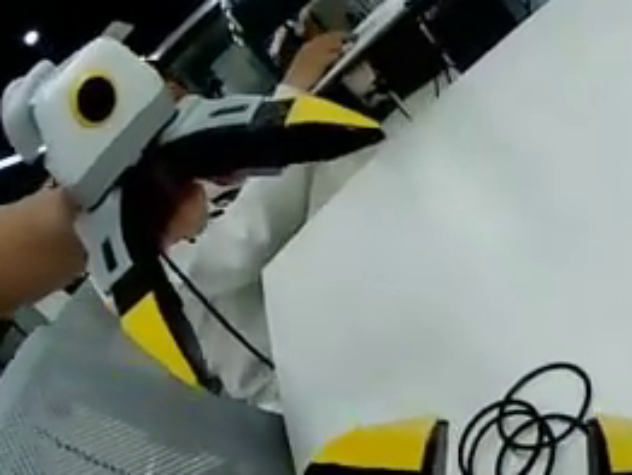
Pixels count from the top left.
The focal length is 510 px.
Operator: depth of the point at (x=466, y=309)
Robot: 0.276 m
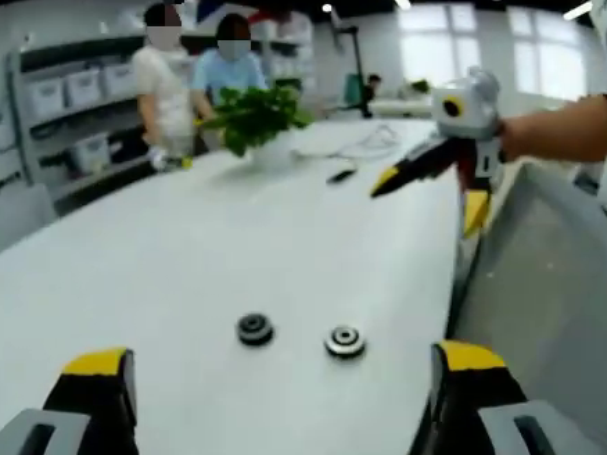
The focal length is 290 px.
Operator: depth of the point at (x=349, y=452)
Robot: 0.193 m
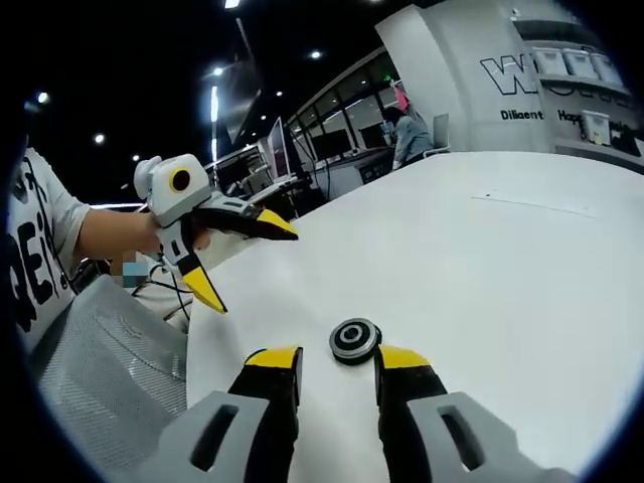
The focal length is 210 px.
Operator: depth of the point at (x=313, y=93)
Robot: 3.539 m
